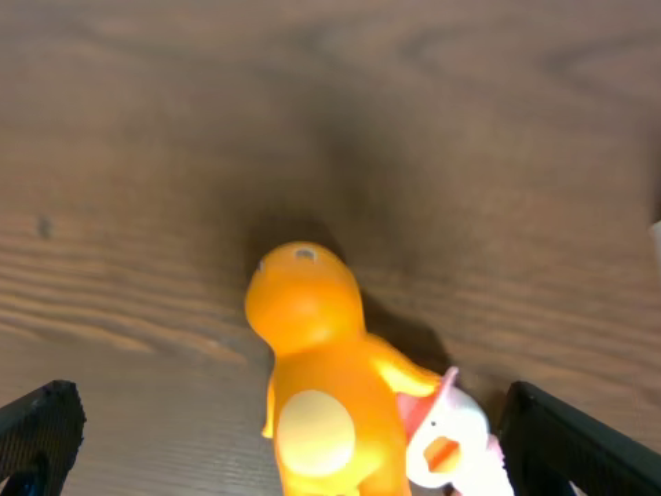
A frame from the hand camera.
Of left or right, which half of the picture lacks the white duck toy at column 452, row 455?
(a) left
(b) right

a

Suppose the picture is shown in a mirror. Does the white duck toy at column 452, row 455 then appear on the right?
(a) no
(b) yes

a

